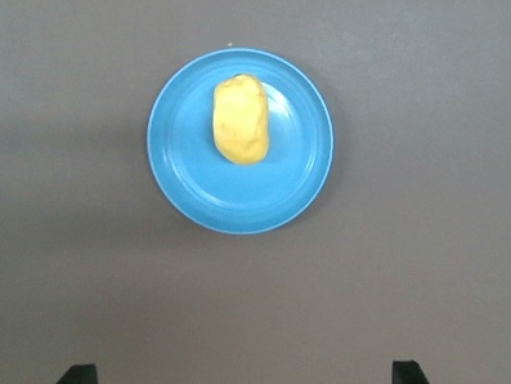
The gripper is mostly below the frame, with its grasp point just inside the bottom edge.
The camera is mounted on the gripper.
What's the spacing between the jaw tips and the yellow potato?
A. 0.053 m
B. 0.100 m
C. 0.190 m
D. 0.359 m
D. 0.359 m
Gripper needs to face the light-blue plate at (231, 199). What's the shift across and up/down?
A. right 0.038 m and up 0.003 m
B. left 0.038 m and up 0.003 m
B. left 0.038 m and up 0.003 m
